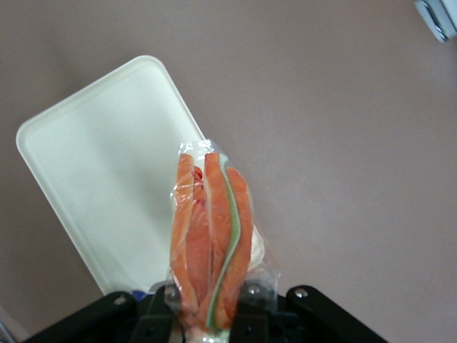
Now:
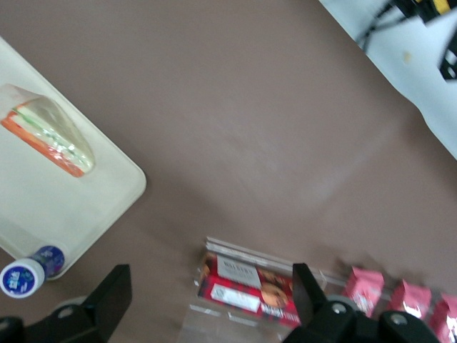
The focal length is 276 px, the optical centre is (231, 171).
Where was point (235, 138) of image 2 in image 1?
[369, 229]
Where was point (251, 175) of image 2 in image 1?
[376, 273]
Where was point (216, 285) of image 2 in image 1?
out of view
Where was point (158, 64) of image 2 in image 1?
[310, 132]
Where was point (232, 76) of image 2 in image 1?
[384, 163]
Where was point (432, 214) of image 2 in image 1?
out of view
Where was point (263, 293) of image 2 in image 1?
out of view
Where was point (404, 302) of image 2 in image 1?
out of view
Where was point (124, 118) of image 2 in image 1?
[258, 179]
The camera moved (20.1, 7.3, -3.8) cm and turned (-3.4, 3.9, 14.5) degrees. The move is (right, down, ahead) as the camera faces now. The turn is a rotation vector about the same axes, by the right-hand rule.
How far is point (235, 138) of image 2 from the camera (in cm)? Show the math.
In image 1: (369, 229)
Lens distortion: small
With the camera's turn undone = (369, 229) rotated by (3.4, -3.9, -14.5) degrees = (353, 178)
Parallax in x = 353 - 235 = 118 px
Pixels from centre = 353 - 231 = 122 px
Depth = (focal length * move right - pixels from centre * move ahead) / parallax = (276 * 20.1 - 122 * (-3.8)) / 118 = (5547.6 - (-463.6)) / 118 = 6011.2 / 118 = 50.9 cm
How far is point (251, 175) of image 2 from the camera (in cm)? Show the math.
In image 1: (376, 273)
Lens distortion: small
With the camera's turn undone = (376, 273) rotated by (3.4, -3.9, -14.5) degrees = (369, 217)
Parallax in x = 369 - 251 = 118 px
Pixels from centre = 369 - 231 = 138 px
Depth = (focal length * move right - pixels from centre * move ahead) / parallax = (276 * 20.1 - 138 * (-3.8)) / 118 = (5547.6 - (-524.4)) / 118 = 6072 / 118 = 51.5 cm
